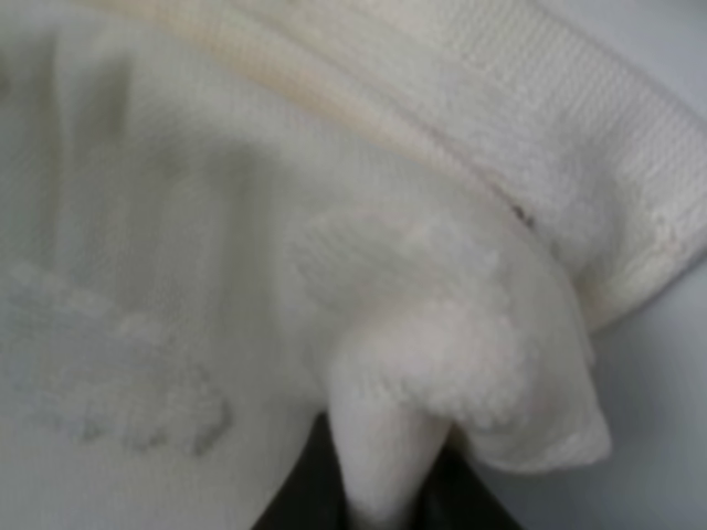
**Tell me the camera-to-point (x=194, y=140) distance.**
108 millimeters

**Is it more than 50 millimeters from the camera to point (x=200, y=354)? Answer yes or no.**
Yes

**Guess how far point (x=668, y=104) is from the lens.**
98 millimeters

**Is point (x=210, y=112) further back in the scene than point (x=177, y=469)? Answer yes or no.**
No

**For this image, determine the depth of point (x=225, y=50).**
107 millimeters

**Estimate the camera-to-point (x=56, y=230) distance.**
121 millimeters

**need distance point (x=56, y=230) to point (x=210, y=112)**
38 millimeters

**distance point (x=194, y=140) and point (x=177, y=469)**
61 millimeters

